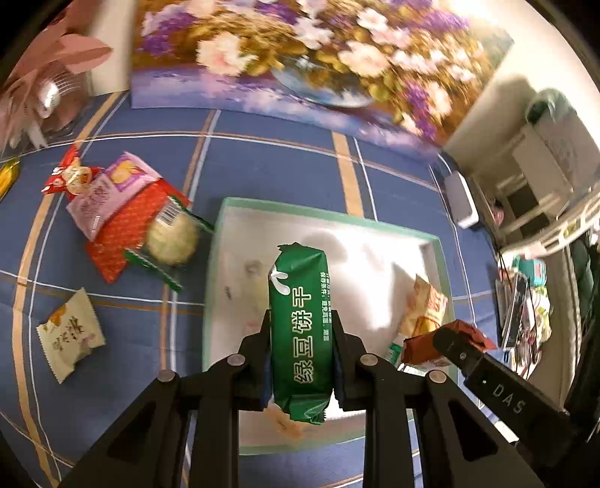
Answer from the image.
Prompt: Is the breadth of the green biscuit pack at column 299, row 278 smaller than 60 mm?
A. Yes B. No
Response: A.

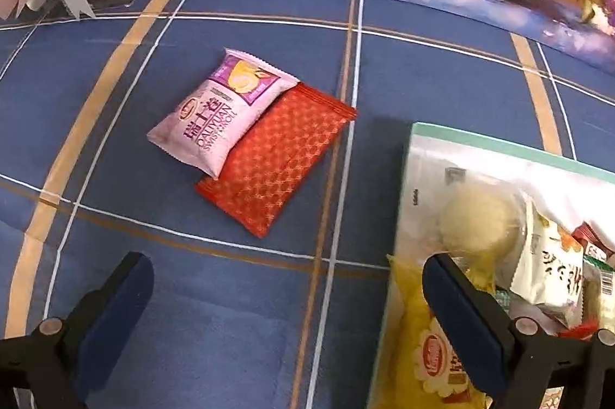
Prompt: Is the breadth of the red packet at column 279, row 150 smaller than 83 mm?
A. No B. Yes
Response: B.

